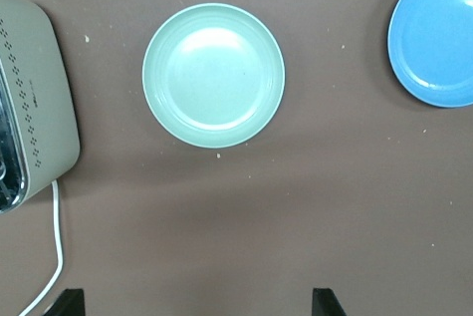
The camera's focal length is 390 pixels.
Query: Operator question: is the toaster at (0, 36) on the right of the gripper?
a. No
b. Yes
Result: a.
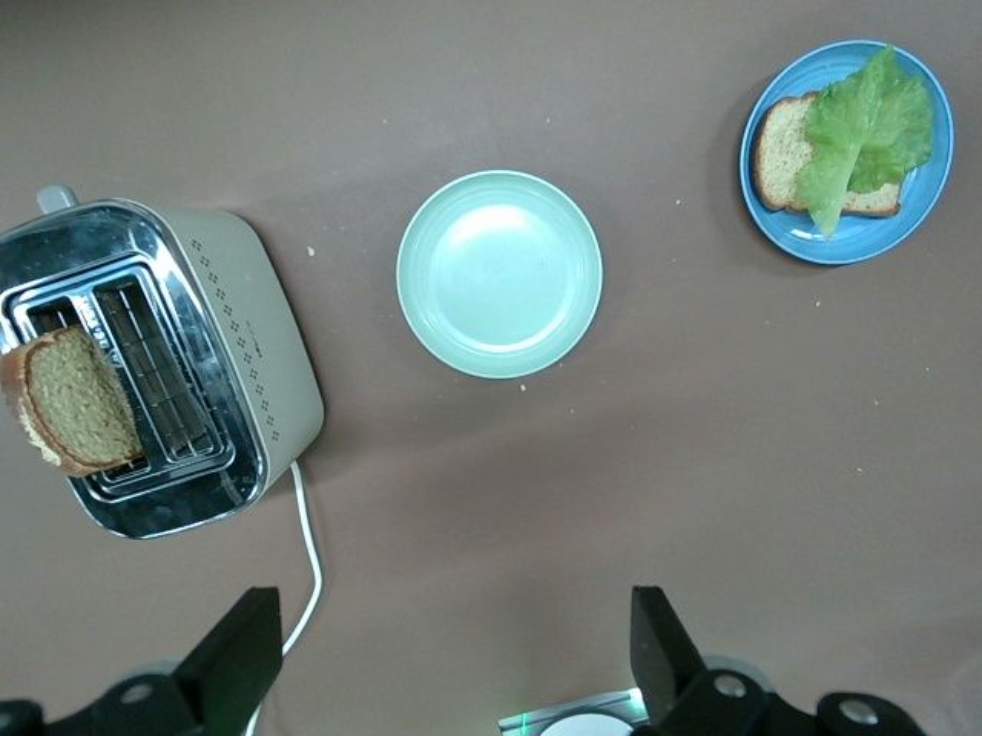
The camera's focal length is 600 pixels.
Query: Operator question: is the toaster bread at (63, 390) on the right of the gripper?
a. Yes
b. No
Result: b.
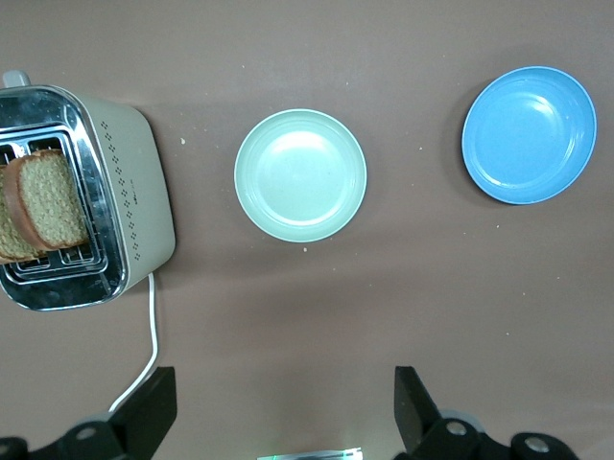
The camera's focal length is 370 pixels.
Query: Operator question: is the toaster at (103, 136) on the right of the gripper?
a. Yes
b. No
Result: b.
